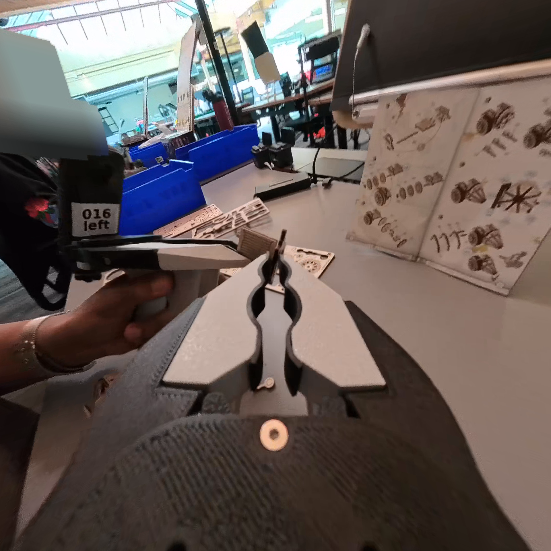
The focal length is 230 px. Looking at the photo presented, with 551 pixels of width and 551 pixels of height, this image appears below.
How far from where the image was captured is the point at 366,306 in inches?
9.54

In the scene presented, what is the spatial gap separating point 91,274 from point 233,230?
0.254 meters

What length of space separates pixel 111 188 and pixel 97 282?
32.0 centimetres

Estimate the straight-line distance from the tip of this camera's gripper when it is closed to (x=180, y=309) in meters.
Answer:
0.093

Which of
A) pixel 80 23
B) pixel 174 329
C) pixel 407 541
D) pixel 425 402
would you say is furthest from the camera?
pixel 80 23

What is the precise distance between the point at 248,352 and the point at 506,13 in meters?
0.335

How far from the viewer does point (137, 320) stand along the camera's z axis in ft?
0.659

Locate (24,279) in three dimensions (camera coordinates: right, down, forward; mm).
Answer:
(-1002, 18, 923)

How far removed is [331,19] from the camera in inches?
188.91

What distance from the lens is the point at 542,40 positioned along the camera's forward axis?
17.8cm

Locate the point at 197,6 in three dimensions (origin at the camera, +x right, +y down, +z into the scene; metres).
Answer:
(-0.406, -1.405, 1.208)

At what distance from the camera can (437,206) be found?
0.796 ft

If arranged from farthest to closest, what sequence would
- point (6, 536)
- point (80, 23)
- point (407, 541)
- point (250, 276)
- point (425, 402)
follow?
point (80, 23) > point (6, 536) > point (250, 276) > point (425, 402) > point (407, 541)

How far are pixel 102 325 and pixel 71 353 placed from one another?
2.28 inches

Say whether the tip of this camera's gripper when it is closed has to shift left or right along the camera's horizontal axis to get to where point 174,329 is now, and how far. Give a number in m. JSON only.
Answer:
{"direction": "left", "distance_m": 0.035}

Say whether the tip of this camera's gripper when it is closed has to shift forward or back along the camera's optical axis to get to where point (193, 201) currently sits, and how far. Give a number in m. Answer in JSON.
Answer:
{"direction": "forward", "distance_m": 0.458}

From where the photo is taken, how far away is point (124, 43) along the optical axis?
14.795 feet

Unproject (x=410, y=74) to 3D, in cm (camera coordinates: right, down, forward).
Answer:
(14.9, -22.2, 25.5)

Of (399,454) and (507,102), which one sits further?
(507,102)

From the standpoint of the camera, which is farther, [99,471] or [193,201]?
[193,201]

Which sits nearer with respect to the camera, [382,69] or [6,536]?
[6,536]

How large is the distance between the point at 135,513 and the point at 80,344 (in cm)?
23.8

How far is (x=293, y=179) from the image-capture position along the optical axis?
1.746 feet

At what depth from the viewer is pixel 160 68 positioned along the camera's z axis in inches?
190.76

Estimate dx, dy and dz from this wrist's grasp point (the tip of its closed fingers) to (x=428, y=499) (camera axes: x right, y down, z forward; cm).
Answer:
(2.7, 5.5, -11.1)

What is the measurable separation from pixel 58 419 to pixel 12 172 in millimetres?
1013

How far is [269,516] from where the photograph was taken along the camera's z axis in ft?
0.130
